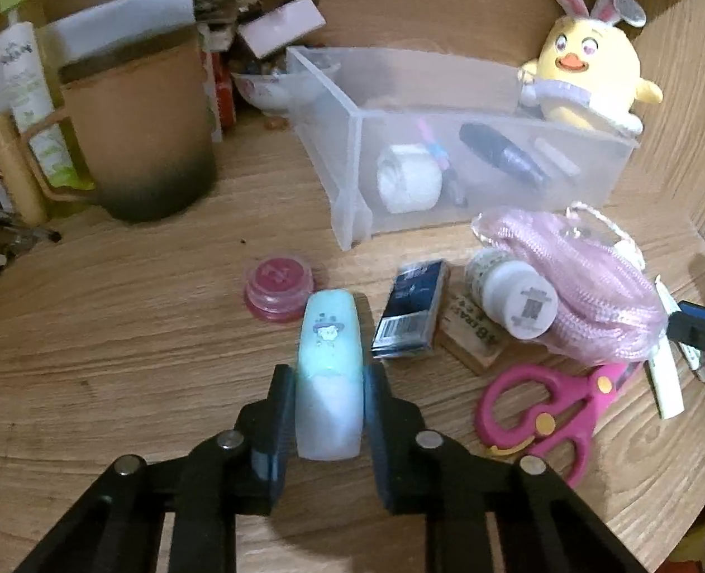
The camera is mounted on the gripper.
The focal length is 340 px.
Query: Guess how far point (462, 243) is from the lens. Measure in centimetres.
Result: 19.9 cm
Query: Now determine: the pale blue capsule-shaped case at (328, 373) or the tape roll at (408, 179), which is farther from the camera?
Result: The tape roll
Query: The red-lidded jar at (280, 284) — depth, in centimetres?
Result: 15.0 cm
